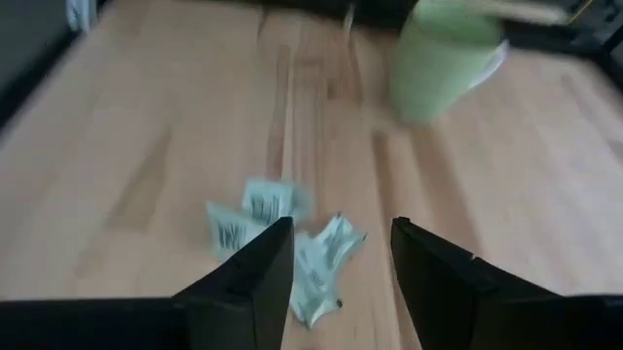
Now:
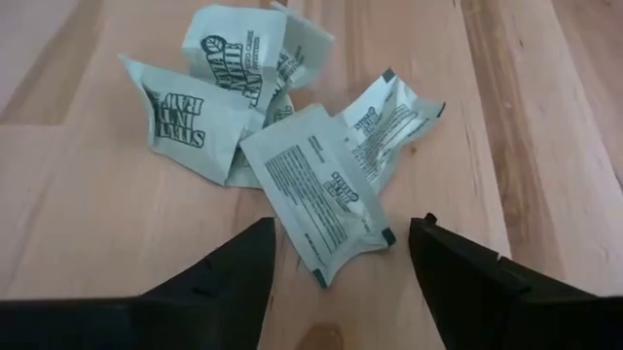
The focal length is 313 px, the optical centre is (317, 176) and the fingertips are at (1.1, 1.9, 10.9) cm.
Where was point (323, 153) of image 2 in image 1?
[307, 259]
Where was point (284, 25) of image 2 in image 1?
[291, 193]
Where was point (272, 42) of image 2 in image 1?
[284, 201]
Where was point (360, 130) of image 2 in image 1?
[325, 246]
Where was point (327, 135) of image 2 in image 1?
[309, 249]
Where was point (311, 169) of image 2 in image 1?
[301, 267]
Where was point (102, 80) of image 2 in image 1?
[171, 203]
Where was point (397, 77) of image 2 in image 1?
[342, 216]
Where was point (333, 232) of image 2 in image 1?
[312, 301]
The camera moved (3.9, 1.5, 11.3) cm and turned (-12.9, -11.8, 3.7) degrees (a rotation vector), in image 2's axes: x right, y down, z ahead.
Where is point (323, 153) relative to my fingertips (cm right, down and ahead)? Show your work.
Match in image 1: (307, 259)
Lens distortion: small
Without the rotation = (307, 259) rotated by (12.9, 11.8, -3.7) degrees = (375, 186)
Shift in x = 375 − 323 = 52 px
Pixels from centre = 375 − 317 = 58 px
Depth = (focal length × move right − pixels from centre × move ahead) / shift = (313 × 3.9 − 58 × 11.3) / 52 = (1220.7 − 655.4) / 52 = 565.3 / 52 = 10.9 cm
Right of the camera = (x − centre x) × depth / focal length = (323 − 317) × 10.9 / 313 = 0.2 cm
Down from the camera = (y − centre y) × depth / focal length = (153 − 176) × 10.9 / 313 = -0.8 cm
From the fingertips = (right, down, depth) − fingertips = (0.2, -0.8, 10.9) − (1.1, 1.9, 10.9) = (-0.9, -2.7, 0.0) cm
Between the fingers? no
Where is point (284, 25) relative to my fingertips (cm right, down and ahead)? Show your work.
Match in image 1: (291, 193)
Lens distortion: small
Without the rotation = (291, 193) rotated by (12.9, 11.8, -3.7) degrees = (355, 121)
Shift in y = 121 − 25 = 96 px
Pixels from centre = 121 − 176 = -55 px
Depth = (focal length × move down − pixels from centre × move ahead) / shift = (313 × 1.5 − (-55) × 11.3) / 96 = (469.5 − (-621.5)) / 96 = 1091 / 96 = 11.4 cm
Right of the camera = (x − centre x) × depth / focal length = (284 − 317) × 11.4 / 313 = -1.2 cm
Down from the camera = (y − centre y) × depth / focal length = (25 − 176) × 11.4 / 313 = -5.5 cm
From the fingertips = (right, down, depth) − fingertips = (-1.2, -5.5, 11.4) − (1.1, 1.9, 10.9) = (-2.3, -7.4, 0.5) cm
Between the fingers? no
